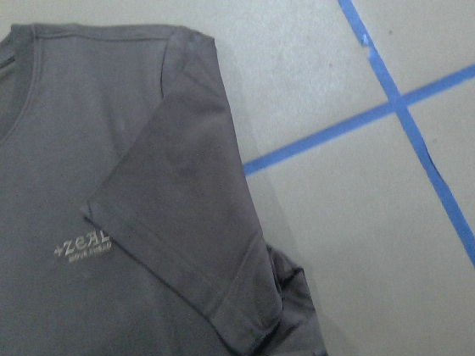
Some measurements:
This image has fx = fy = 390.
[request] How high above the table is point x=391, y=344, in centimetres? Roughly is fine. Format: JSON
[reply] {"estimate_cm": 0}
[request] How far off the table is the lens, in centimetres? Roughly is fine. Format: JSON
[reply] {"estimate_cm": 29}
